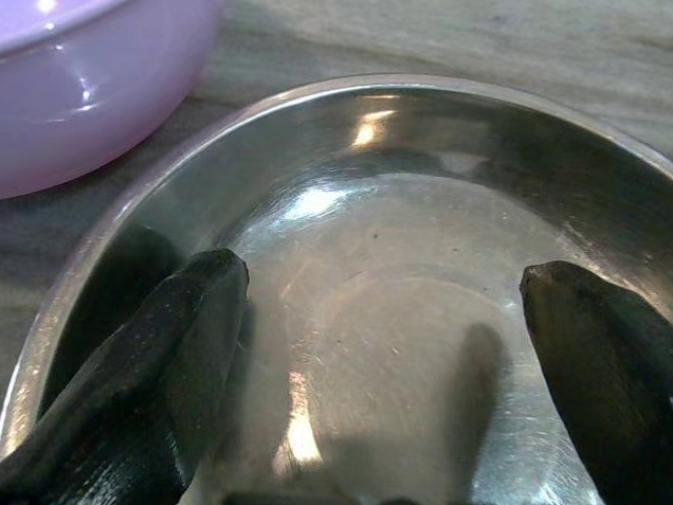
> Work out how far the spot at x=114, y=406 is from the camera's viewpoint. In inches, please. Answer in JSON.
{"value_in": 2.2}
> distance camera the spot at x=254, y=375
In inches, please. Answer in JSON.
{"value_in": 4.3}
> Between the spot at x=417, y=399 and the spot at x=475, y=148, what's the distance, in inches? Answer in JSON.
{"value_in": 2.9}
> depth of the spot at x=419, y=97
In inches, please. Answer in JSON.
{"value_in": 4.5}
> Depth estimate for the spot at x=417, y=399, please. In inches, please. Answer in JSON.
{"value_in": 4.3}
